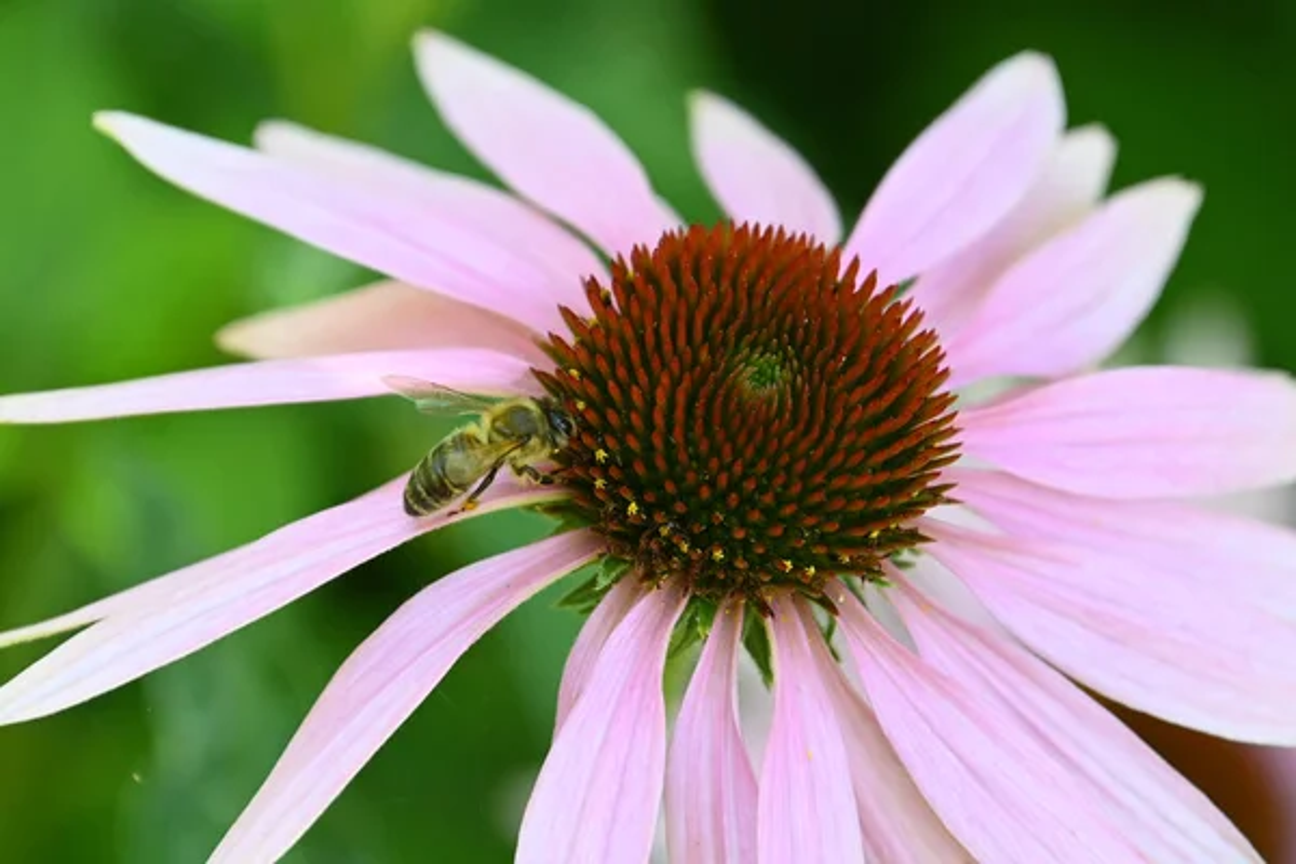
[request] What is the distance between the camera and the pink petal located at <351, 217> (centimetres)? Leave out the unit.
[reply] 18.7
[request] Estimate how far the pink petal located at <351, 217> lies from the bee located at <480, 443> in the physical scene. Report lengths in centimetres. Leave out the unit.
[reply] 2.6
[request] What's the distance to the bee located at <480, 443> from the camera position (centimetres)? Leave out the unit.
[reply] 17.1
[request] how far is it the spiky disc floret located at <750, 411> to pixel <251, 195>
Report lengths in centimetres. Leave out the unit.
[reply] 4.0
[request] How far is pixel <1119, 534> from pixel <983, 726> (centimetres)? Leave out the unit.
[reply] 2.3
